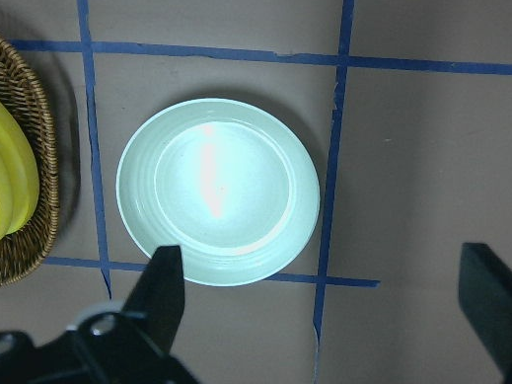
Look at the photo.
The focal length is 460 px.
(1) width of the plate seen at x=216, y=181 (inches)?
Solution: 8 in
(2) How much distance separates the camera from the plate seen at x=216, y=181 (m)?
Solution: 0.46 m
